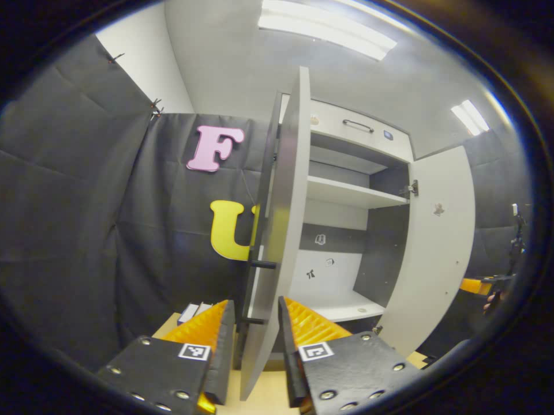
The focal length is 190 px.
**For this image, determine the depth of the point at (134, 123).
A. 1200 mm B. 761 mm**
B. 761 mm

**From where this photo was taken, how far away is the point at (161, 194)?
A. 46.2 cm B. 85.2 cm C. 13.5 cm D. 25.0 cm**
B. 85.2 cm

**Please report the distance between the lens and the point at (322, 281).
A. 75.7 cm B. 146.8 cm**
A. 75.7 cm

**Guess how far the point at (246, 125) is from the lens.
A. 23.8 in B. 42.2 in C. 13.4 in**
B. 42.2 in

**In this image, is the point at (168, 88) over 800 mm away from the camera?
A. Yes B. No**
A. Yes

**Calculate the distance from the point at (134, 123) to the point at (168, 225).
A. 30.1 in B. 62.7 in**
A. 30.1 in

